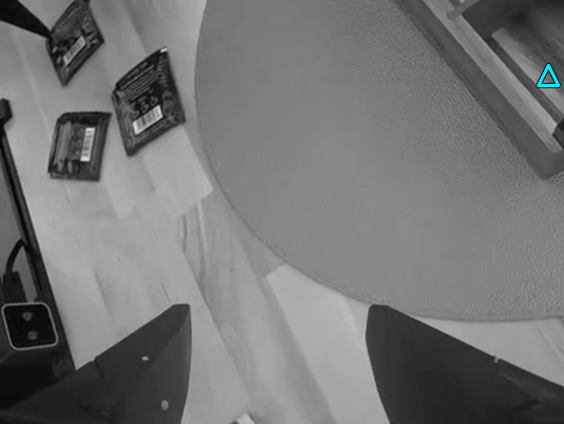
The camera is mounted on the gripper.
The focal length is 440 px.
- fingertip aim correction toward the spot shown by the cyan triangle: Right 5.7 in; up 2.4 in.
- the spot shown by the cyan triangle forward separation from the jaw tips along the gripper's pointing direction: 5.7 in.
